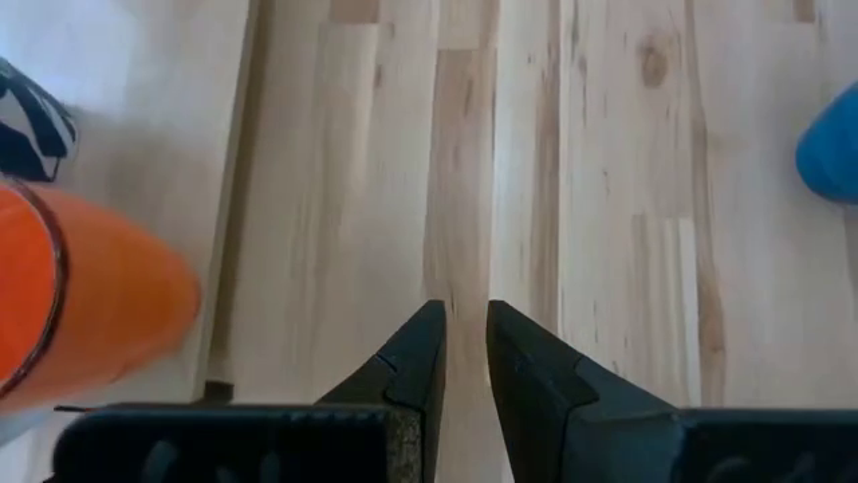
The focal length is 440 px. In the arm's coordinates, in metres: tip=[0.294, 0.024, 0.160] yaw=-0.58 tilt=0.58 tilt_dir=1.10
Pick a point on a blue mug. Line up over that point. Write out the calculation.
Blue mug: at (40, 136)
Spot straight below the gripper: (468, 335)
Error right in the picture ≈ -0.236 m
Error up in the picture ≈ 0.106 m
Picture right, in the arm's axes = (cos(yaw), sin(yaw)) = (cos(-0.58), sin(-0.58)) = (0.836, -0.548)
Picture up, in the arm's axes = (-sin(yaw), cos(yaw)) = (0.548, 0.836)
Move = error right × picture right + error up × picture up = -0.236 × (0.836, -0.548) + 0.106 × (0.548, 0.836) = (-0.139, 0.218) m
New position = tip + move = (0.294, 0.024) + (-0.139, 0.218) = (0.155, 0.242) m
Distance to move = √((-0.139)² + 0.218²) = 0.259 m
Lined up before moving (within 0.02 m)? 0.259 ≥ 0.02, so no
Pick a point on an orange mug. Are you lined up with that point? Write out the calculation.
Orange mug: at (99, 289)
Spot straight below the gripper: (468, 335)
Error right in the picture ≈ -0.135 m
Error up in the picture ≈ 0.013 m
Picture right, in the arm's axes = (cos(yaw), sin(yaw)) = (cos(-0.58), sin(-0.58)) = (0.836, -0.548)
Picture up, in the arm's axes = (-sin(yaw), cos(yaw)) = (0.548, 0.836)
Move = error right × picture right + error up × picture up = -0.135 × (0.836, -0.548) + 0.013 × (0.548, 0.836) = (-0.106, 0.085) m
New position = tip + move = (0.294, 0.024) + (-0.106, 0.085) = (0.188, 0.109) m
Distance to move = √((-0.106)² + 0.085²) = 0.136 m
Lined up (within 0.02 m)? 0.136 ≥ 0.02, so no
